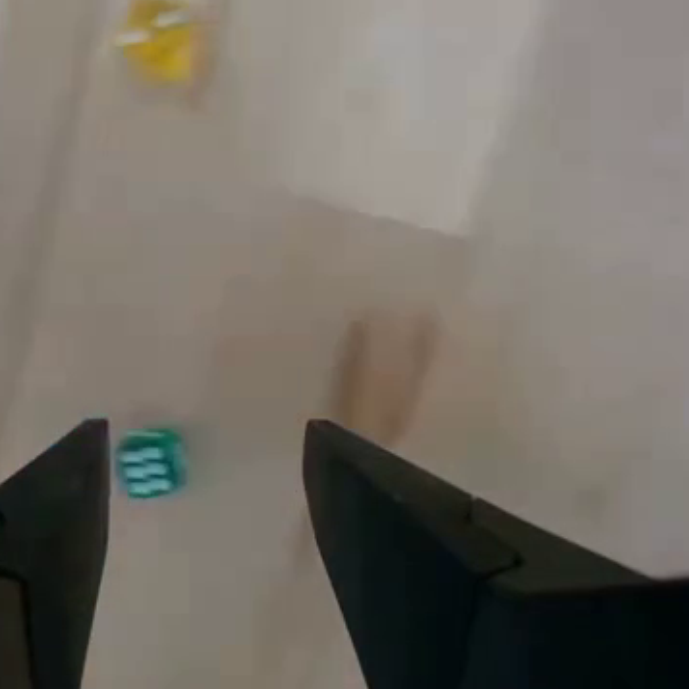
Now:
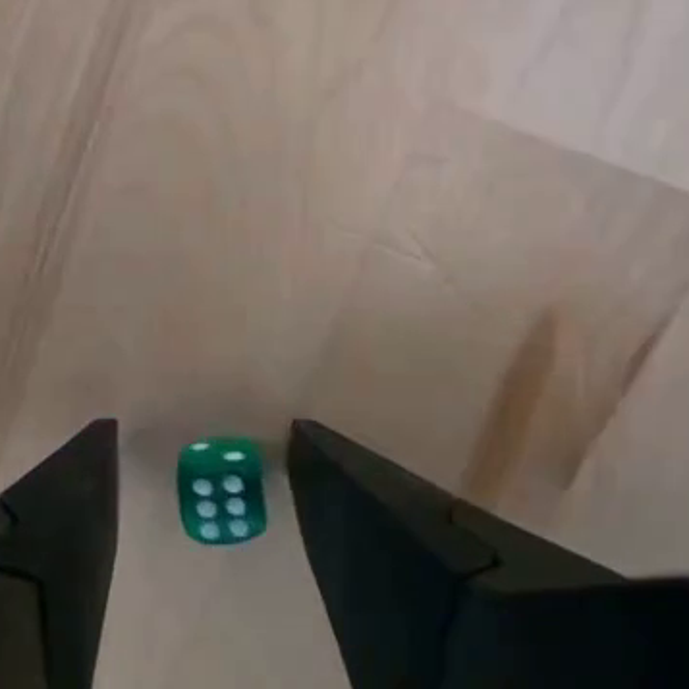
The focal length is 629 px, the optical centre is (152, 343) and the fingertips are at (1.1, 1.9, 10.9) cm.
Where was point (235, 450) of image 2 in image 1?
[154, 431]
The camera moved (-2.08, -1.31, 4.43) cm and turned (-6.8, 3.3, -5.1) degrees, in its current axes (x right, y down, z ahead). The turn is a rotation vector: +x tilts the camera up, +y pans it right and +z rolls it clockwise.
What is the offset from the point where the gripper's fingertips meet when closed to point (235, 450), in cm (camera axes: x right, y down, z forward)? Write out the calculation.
Same point in image 1: (154, 431)
Lens distortion: small
Without the rotation = (154, 431) rotated by (6.8, -3.3, 5.1) degrees = (113, 354)
Shift in x = 113 − 235 = -122 px
Pixels from centre = 113 − 152 = -39 px
Depth = (focal length × move right − pixels from centre × move ahead) / shift = (629 × (-2.08) − (-39) × 4.43) / (-122) = (-1308.32 − (-172.77)) / (-122) = -1135.55 / (-122) = 9.3 cm
Right of the camera = (x − centre x) × depth / focal length = (235 − 152) × 9.3 / 629 = 1.2 cm
Down from the camera = (y − centre y) × depth / focal length = (450 − 343) × 9.3 / 629 = 1.6 cm
Offset = (right, down, depth) − fingertips = (1.2, 1.6, 9.3) − (1.1, 1.9, 10.9) = (0.1, -0.3, -1.6) cm
Is that point where the fingertips would close? yes
